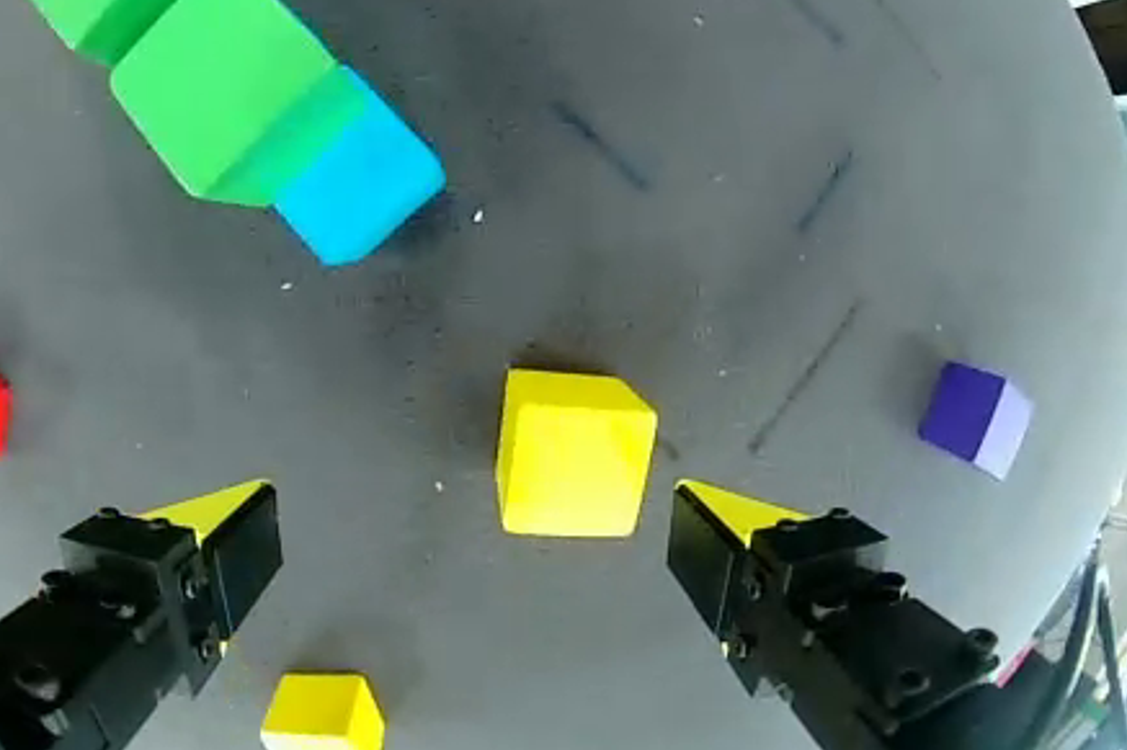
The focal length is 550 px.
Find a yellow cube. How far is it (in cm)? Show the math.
Position in the image: (576, 434)
Endpoints: (501, 449), (648, 463)
Apparent size = sqrt((648 - 501)^2 + (463 - 449)^2) = 148 px
Physical size ≈ 3.0 cm
Depth = focal length * physical size / apparent size = 550 * 3.0 / 148 = 11.1 cm
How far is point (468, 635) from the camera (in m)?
0.143
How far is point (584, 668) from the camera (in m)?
0.146
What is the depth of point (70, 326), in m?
0.128
